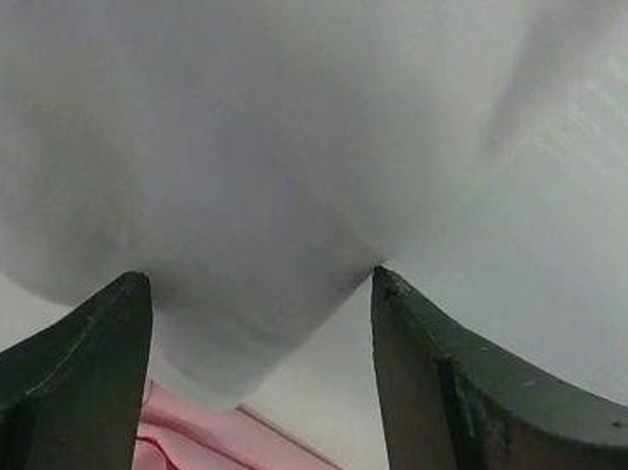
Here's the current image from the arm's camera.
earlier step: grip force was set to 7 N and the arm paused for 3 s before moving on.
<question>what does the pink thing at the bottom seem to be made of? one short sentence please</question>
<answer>it looks like it's made of fabric.</answer>
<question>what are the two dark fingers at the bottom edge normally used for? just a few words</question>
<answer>gripping and picking things up</answer>
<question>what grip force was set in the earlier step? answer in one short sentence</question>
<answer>the grip force was set to 7 N.</answer>
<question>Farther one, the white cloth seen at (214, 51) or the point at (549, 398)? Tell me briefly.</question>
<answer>I think the white cloth seen at (214, 51).</answer>
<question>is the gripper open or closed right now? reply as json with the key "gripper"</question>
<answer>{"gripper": "open"}</answer>
